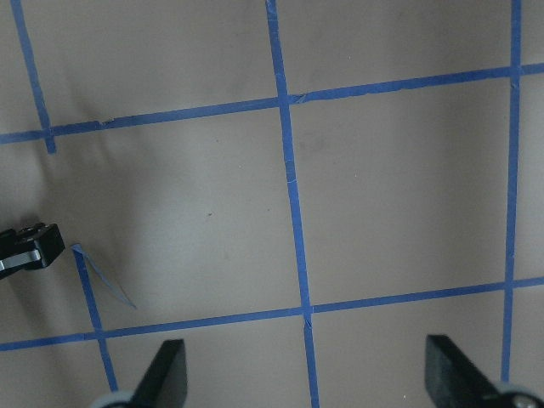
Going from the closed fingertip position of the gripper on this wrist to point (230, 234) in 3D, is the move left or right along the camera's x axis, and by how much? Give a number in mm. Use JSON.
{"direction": "left", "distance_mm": 60}

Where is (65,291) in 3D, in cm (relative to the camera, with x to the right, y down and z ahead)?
(-24.0, 10.0, 45.3)

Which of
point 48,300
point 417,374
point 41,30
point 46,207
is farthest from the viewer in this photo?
point 417,374

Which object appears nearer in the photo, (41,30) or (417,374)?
(41,30)

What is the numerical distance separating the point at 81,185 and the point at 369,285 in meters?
0.338

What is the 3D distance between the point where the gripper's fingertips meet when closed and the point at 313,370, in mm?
359

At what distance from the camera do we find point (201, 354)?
18.79 inches

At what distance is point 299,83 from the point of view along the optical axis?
40.0 cm

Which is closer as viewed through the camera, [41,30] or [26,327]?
[41,30]

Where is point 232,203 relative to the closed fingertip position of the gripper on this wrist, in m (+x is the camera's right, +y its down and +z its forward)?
(-0.057, -0.058, 0.271)

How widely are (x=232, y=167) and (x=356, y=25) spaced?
0.614ft

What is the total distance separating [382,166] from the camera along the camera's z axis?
1.389 ft

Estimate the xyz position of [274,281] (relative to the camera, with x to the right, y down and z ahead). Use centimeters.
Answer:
(0.0, 8.9, 45.5)

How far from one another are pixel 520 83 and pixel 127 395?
1.879 feet

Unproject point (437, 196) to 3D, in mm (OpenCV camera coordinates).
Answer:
(179, -8, 433)

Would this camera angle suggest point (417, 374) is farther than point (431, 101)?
Yes

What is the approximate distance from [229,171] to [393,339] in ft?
0.923

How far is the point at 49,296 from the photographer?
0.455 metres

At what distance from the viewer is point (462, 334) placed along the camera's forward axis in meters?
0.477

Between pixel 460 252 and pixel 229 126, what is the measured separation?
0.965ft

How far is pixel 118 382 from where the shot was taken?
485 millimetres

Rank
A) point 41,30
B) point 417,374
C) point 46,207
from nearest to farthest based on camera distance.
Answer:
point 41,30 → point 46,207 → point 417,374

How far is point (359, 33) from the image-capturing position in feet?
1.278

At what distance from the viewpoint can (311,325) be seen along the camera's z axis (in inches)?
18.51

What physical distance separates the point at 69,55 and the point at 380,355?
1.570ft

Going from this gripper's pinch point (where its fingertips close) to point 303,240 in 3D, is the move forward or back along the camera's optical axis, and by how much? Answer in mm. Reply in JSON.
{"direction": "forward", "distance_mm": 283}

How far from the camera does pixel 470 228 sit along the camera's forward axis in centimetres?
44.3
